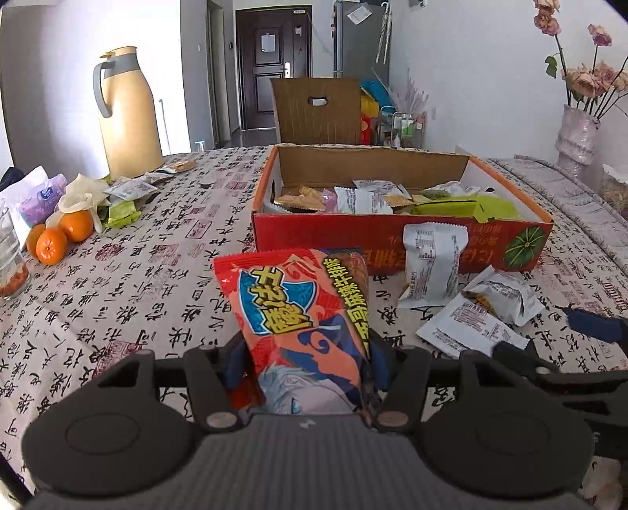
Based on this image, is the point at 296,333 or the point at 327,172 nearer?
the point at 296,333

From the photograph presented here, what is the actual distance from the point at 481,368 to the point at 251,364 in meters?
0.096

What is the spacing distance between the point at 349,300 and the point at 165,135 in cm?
294.4

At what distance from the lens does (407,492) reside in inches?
1.46

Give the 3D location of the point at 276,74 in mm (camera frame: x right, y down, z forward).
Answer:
(-519, -2975, 3932)

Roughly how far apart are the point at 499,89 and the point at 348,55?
201.6 centimetres

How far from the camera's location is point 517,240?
25.4 cm

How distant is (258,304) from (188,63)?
3.016 metres

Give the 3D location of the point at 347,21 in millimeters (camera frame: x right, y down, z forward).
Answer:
(385, -2412, 2177)

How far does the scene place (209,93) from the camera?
2.909 meters

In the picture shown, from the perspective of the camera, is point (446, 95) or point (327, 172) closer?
point (327, 172)

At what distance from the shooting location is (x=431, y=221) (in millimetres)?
240

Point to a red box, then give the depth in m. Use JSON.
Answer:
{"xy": [314, 231], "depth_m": 0.246}

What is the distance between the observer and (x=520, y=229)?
0.803ft

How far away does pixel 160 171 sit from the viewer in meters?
0.552

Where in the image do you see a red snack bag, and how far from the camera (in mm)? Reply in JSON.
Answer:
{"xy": [298, 310], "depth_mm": 149}

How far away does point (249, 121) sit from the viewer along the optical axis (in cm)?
425.8

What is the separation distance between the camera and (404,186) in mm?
454

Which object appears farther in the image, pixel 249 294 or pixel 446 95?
pixel 446 95
